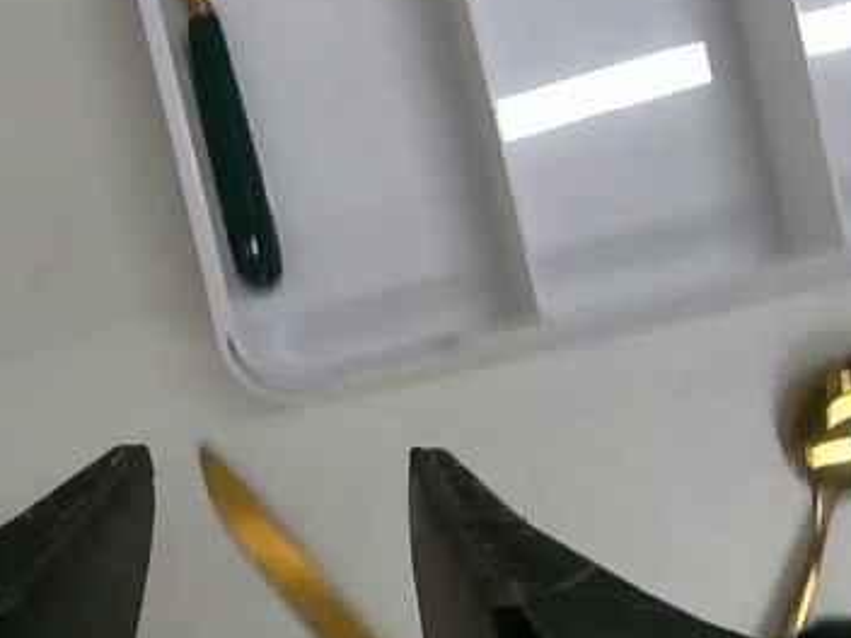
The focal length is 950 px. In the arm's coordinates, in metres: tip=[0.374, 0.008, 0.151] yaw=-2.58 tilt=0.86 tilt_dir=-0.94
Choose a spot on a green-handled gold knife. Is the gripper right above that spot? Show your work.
Green-handled gold knife: pixel (259, 532)
Spot straight below the gripper: (327, 399)
Gap right in the picture ≈ -0.022 m
Gap up in the picture ≈ -0.042 m
Picture right, in the arm's axes = (cos(yaw), sin(yaw)) = (cos(-2.58), sin(-2.58)) = (-0.846, -0.533)
Picture up, in the arm's axes = (-sin(yaw), cos(yaw)) = (0.533, -0.846)
Move = gap right × picture right + gap up × picture up = -0.022 × (-0.846, -0.533) + (-0.042) × (0.533, -0.846) = (-0.004, 0.047) m
New position = tip + move = (0.374, 0.008) + (-0.004, 0.047) = (0.370, 0.055) m
Length of the move = √((-0.004)² + 0.047²) = 0.047 m
Lined up (within 0.02 m)? 0.047 ≥ 0.02, so no
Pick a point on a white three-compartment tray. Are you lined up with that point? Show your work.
White three-compartment tray: pixel (620, 49)
Spot straight below the gripper: (327, 399)
Gap right in the picture ≈ 0.086 m
Gap up in the picture ≈ 0.102 m
Picture right, in the arm's axes = (cos(yaw), sin(yaw)) = (cos(-2.58), sin(-2.58)) = (-0.846, -0.533)
Picture up, in the arm's axes = (-sin(yaw), cos(yaw)) = (0.533, -0.846)
Move = gap right × picture right + gap up × picture up = 0.086 × (-0.846, -0.533) + 0.102 × (0.533, -0.846) = (-0.018, -0.132) m
New position = tip + move = (0.374, 0.008) + (-0.018, -0.132) = (0.356, -0.124) m
Length of the move = √((-0.018)² + (-0.132)²) = 0.133 m
Lined up (within 0.02 m)? 0.133 ≥ 0.02, so no
